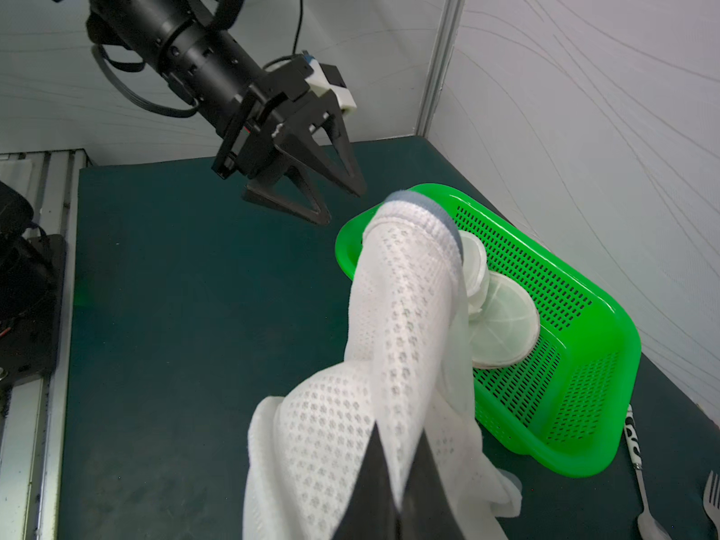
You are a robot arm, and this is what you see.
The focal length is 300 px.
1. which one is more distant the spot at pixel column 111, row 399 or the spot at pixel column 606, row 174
spot at pixel column 606, row 174
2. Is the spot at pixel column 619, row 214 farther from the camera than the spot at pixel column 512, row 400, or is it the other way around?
spot at pixel column 619, row 214
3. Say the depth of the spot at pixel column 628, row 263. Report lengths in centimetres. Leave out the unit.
46.9
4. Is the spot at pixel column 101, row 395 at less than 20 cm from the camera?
nope
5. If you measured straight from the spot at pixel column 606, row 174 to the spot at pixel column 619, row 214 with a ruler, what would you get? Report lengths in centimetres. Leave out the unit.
6.8
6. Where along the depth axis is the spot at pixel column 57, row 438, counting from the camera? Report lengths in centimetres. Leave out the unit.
32.7
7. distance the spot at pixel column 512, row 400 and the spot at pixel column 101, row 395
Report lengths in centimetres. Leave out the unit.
47.9
